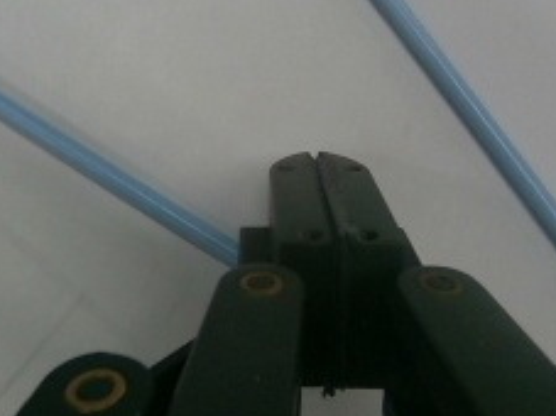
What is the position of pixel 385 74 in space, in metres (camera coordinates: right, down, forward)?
(0.023, -0.029, 0.115)

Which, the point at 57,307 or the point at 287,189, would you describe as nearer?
the point at 287,189

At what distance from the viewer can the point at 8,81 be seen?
0.115 m

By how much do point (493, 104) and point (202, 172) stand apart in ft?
0.212

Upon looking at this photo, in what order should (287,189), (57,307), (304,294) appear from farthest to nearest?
(57,307), (287,189), (304,294)

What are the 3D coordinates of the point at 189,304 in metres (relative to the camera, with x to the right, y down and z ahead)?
(-0.018, 0.020, 0.112)

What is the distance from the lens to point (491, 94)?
115 mm

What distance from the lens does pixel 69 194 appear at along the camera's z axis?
11.3cm

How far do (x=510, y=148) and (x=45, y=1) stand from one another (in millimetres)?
108

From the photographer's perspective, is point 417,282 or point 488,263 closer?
point 417,282

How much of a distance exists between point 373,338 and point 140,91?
73 mm

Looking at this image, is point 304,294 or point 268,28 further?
point 268,28

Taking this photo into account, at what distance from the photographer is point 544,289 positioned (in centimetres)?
11.2

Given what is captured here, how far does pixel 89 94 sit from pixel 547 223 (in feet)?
0.334

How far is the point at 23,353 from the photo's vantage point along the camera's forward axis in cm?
11.1

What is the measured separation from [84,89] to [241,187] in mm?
41

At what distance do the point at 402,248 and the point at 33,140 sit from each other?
3.30 inches

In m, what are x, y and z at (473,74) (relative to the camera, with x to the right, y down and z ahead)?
(0.043, -0.029, 0.115)

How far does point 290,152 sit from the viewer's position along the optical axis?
0.114 meters

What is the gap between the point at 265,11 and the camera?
11.6cm

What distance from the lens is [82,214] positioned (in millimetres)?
113

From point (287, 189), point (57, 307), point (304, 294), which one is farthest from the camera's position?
point (57, 307)

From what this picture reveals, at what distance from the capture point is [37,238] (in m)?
0.113
